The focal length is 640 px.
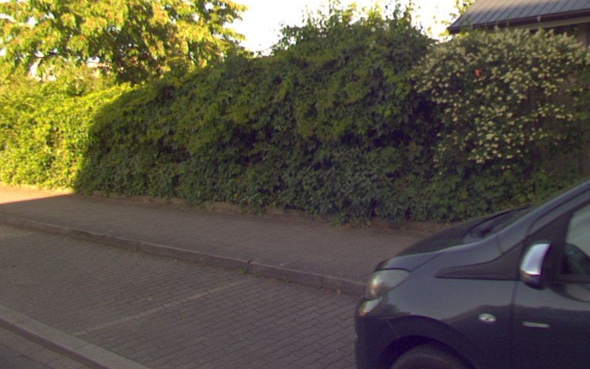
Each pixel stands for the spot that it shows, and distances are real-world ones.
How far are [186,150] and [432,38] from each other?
5.08 metres

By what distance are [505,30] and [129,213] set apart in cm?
624

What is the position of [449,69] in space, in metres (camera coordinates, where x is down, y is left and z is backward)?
(-1.15, -1.60, -6.40)

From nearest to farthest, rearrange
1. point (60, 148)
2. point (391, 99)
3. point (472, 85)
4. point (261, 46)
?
point (472, 85)
point (391, 99)
point (261, 46)
point (60, 148)

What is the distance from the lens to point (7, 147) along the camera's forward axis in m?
15.3

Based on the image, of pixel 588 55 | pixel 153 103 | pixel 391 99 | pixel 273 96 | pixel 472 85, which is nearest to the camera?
pixel 588 55

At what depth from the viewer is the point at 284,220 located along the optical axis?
8468mm

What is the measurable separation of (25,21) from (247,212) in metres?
8.17

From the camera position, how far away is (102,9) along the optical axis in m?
12.7

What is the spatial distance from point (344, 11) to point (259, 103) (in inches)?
66.8

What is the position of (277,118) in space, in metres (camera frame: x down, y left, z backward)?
(-0.87, 0.22, -8.51)

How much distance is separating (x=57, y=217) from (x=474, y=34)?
22.6ft

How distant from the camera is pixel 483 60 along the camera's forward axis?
625cm

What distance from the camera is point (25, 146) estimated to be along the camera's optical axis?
14.1 m

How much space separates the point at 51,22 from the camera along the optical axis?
1437cm

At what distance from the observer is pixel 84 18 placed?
513 inches

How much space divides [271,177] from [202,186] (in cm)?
154

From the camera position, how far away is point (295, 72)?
794 cm

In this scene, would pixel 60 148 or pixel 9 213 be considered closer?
pixel 9 213

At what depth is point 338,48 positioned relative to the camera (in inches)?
308

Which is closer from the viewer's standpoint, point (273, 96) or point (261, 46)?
point (273, 96)

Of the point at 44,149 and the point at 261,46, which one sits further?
the point at 44,149

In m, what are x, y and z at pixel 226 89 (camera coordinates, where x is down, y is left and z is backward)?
(-1.32, 0.96, -9.09)
